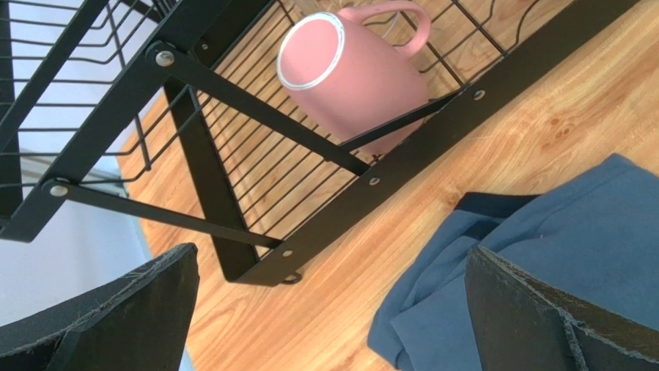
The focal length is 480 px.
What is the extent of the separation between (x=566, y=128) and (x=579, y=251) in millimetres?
102

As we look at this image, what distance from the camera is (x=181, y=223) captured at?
0.323 metres

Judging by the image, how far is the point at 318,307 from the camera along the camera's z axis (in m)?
0.426

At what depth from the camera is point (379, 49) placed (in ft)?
1.099

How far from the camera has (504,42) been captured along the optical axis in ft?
1.255

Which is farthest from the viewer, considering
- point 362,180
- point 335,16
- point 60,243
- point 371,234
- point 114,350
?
point 60,243

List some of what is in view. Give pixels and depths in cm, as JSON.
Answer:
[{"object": "blue-grey cloth", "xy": [618, 262], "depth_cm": 26.6}, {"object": "mug", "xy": [354, 69], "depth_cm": 32.0}]

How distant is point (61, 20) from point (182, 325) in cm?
51.7

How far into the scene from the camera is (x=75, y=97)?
60.8 centimetres

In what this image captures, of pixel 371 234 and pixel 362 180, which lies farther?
pixel 371 234

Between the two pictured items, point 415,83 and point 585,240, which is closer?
point 585,240

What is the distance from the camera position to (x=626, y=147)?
0.314 m

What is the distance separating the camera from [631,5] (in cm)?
30.9

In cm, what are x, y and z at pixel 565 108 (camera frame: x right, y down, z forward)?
(17.1, -5.5, 34.3)

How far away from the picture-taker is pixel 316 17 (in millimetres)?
334

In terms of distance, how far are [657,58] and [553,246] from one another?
0.150 metres

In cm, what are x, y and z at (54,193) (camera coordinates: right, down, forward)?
(-14.3, 0.4, 24.7)

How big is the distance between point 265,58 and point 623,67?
345 millimetres
